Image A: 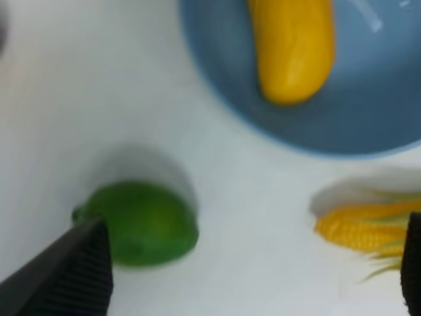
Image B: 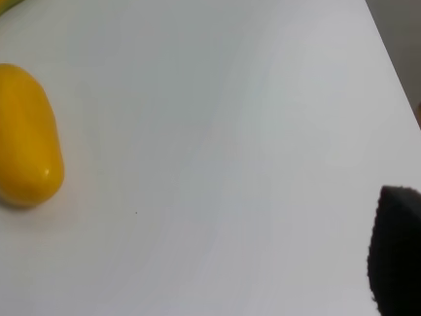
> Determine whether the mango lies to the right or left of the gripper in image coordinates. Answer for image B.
left
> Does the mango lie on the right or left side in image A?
right
